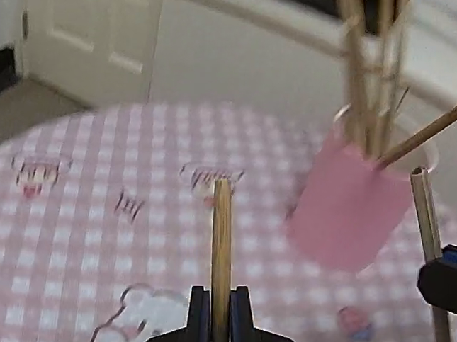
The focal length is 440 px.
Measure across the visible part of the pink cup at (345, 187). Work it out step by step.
Physical size ≈ 7.5 cm
Edge pixels: (310, 170), (403, 217)
Apparent size = sqrt((403 - 310)^2 + (217 - 170)^2) = 104 px
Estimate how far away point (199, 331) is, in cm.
9.8
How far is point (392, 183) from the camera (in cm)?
26.5
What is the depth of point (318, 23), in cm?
54.4
